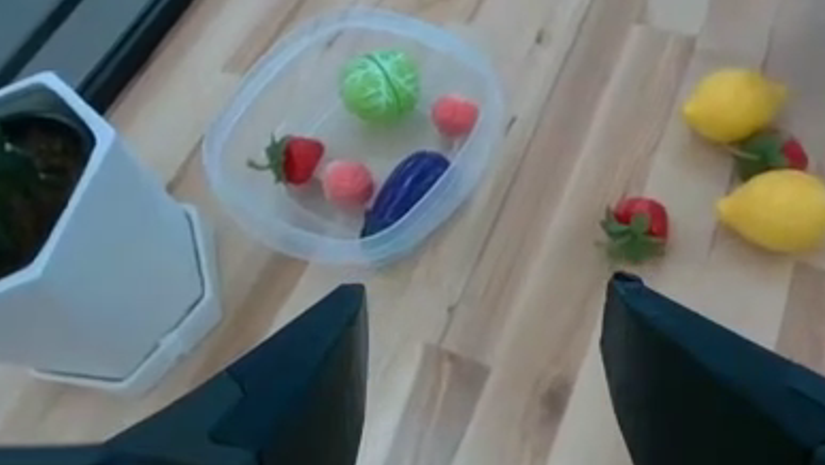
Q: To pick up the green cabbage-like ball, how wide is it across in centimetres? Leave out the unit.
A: 4.9
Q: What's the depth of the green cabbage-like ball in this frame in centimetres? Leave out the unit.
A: 43.6
